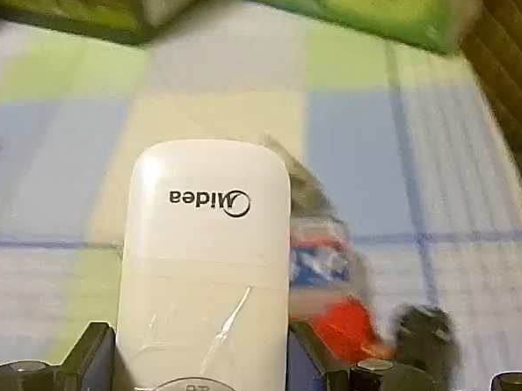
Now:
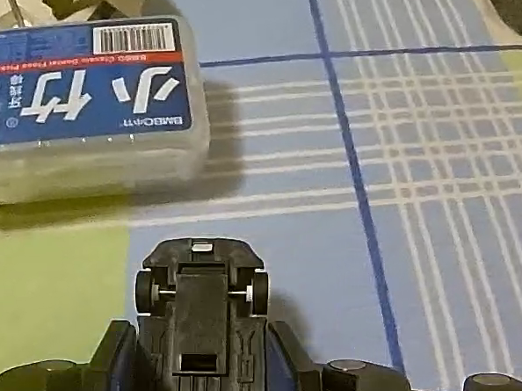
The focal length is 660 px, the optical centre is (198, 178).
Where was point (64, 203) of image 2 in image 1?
hidden
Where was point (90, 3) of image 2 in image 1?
hidden
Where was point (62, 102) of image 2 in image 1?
hidden
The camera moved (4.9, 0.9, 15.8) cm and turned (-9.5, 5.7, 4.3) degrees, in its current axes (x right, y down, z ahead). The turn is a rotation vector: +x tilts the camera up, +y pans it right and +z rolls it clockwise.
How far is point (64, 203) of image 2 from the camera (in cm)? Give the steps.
In image 1: hidden, so can't triangulate
Depth ≈ 22.0 cm
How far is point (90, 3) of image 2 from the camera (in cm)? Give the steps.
In image 1: hidden, so can't triangulate
Depth ≈ 27.9 cm
